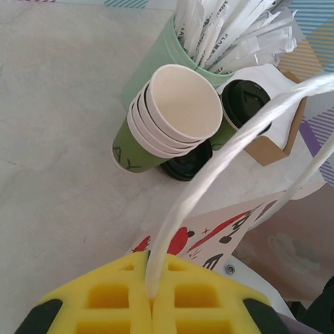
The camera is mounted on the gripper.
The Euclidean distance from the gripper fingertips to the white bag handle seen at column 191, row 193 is 3.6 cm.
